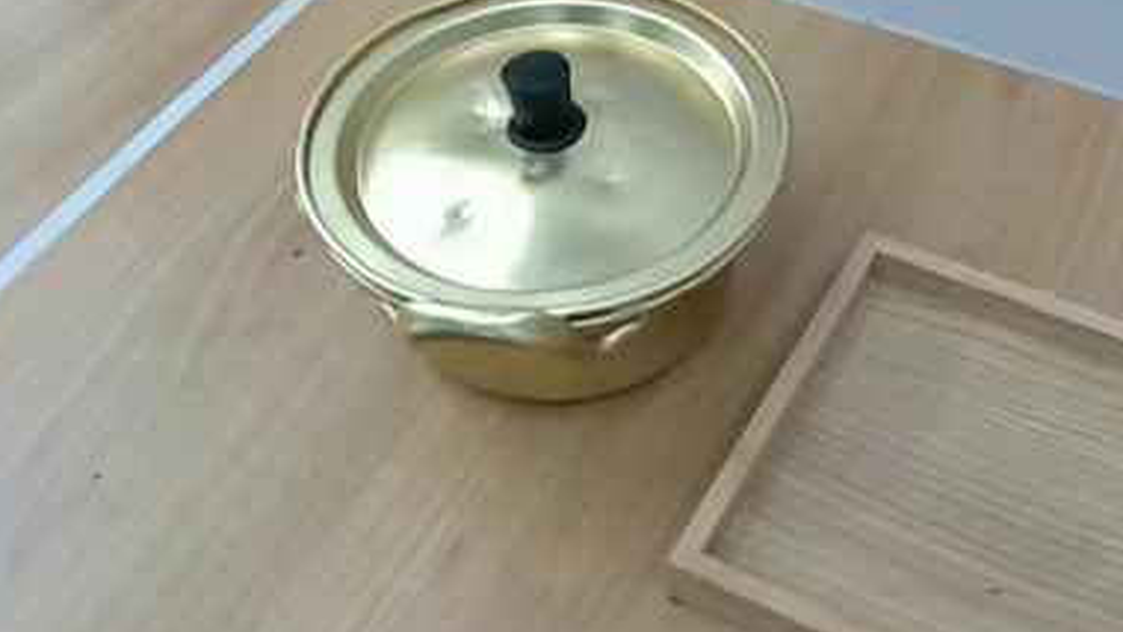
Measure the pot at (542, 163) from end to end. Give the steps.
Real span ≈ 16.7 cm
Opposite edges: (422, 9), (701, 338)
Apparent span = √((701 − 422)² + (338 − 9)²) = 431 px
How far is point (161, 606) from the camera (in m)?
0.381
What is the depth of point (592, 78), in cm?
41.0
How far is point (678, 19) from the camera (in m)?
0.430
